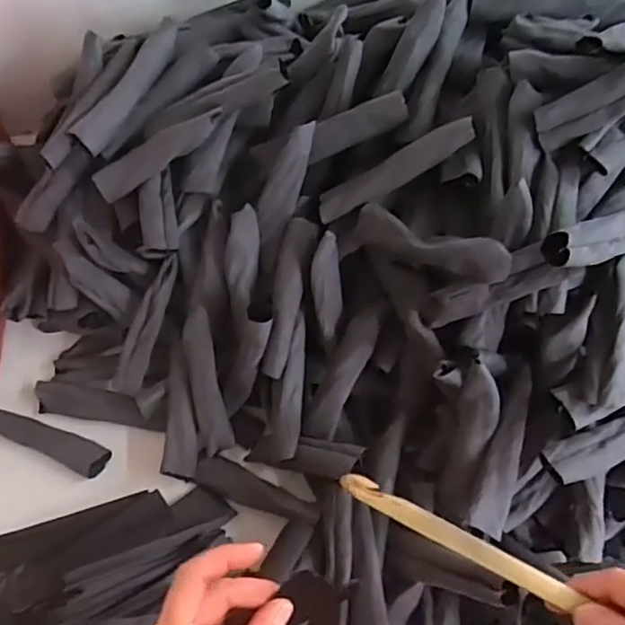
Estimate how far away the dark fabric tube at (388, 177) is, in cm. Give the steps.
Endpoints: (319, 215), (472, 126)
Real size ≈ 15.4 cm
Size in the image = √((472 − 319)² + (215 − 126)²) = 177 px
Focal length ≈ 620 px
Distance = focal length × real size ÷ size in the image = 620 × 15.4 ÷ 177 = 53.9 cm
